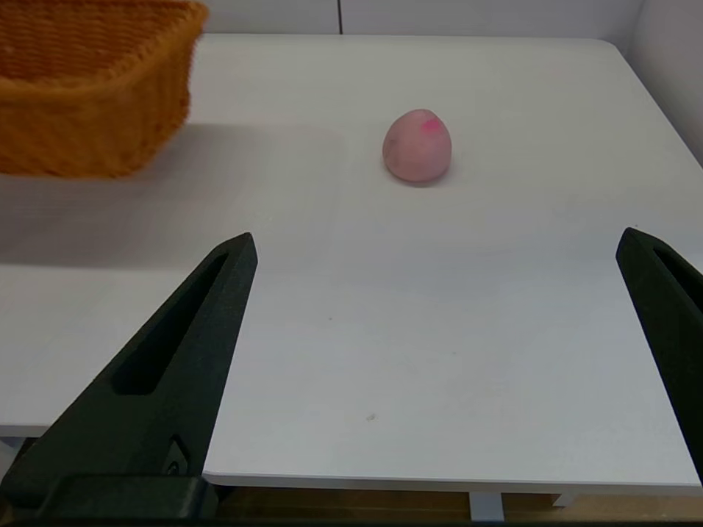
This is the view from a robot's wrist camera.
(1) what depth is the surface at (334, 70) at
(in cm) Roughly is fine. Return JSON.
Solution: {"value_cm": 57}
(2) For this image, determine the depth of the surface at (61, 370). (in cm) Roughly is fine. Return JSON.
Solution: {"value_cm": 30}
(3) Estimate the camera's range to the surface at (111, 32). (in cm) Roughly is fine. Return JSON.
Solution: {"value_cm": 43}
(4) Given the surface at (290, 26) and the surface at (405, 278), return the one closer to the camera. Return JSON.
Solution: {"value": "surface at (405, 278)"}
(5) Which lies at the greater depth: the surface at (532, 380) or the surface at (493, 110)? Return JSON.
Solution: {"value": "surface at (493, 110)"}
